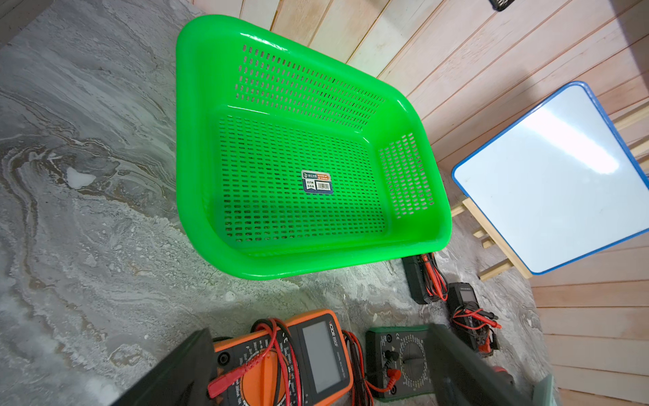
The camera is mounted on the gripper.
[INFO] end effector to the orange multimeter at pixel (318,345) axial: 3.6 in.
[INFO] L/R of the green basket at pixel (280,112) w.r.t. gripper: Left.
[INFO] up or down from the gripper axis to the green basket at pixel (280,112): Up.
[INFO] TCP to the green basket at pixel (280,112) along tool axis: 12.3 in.
